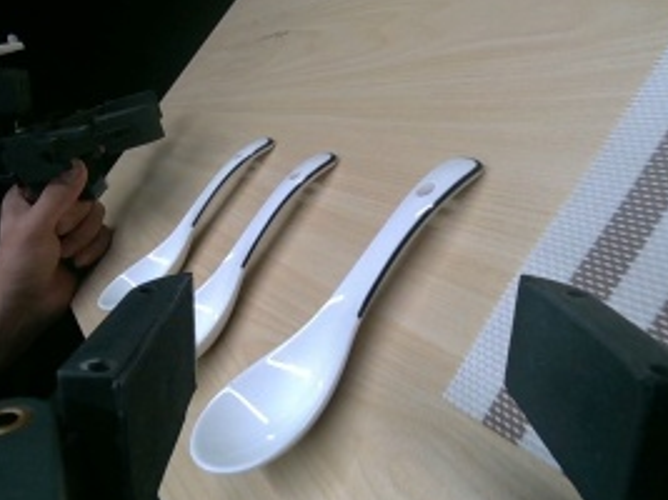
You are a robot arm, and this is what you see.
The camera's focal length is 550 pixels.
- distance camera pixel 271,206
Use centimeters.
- ~24.9 centimeters
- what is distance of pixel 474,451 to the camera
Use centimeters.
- ~13.6 centimeters
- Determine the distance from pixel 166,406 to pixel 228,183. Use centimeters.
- ~25.6 centimeters
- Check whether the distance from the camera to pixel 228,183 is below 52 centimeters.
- yes
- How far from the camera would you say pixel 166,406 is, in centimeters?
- ~8.2 centimeters
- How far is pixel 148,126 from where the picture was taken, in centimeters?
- ~35.0 centimeters
